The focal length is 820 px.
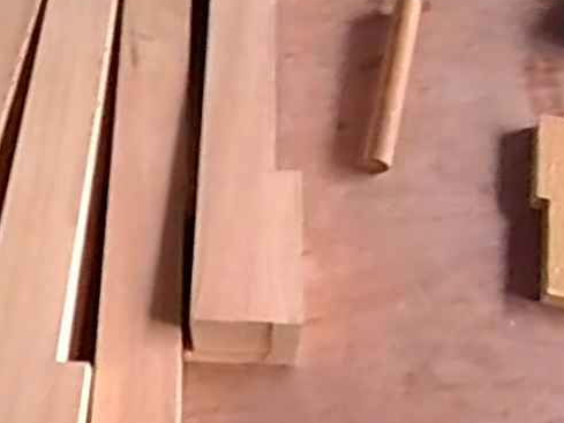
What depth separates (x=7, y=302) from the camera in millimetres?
710

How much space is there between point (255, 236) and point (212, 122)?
12.8cm

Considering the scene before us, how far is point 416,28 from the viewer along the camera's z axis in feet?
3.287

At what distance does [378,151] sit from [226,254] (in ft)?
0.874

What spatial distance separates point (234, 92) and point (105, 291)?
0.256m

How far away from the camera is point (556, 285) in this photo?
2.728 feet

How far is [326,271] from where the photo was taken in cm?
85.4

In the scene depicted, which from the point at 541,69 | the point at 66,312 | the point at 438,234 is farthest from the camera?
the point at 541,69

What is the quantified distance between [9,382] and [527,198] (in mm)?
560

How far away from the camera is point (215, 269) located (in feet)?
2.390

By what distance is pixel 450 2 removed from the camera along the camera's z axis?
1039 millimetres

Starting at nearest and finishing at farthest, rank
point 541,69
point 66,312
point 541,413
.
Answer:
point 66,312
point 541,413
point 541,69

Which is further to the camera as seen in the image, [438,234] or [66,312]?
[438,234]

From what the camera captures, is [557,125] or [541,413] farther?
[557,125]

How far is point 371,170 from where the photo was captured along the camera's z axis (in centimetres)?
90.9

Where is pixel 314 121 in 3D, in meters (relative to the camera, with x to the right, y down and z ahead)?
(0.037, -0.105, 0.952)

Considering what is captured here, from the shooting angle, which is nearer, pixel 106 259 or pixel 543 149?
pixel 106 259

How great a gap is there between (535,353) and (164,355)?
0.367 metres

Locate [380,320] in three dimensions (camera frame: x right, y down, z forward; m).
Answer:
(0.098, 0.109, 0.836)

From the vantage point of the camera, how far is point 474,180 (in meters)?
0.909

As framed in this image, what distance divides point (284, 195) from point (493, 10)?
0.427 metres

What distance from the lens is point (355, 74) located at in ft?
3.229

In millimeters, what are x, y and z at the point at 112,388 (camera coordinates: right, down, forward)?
(-143, 149, 693)
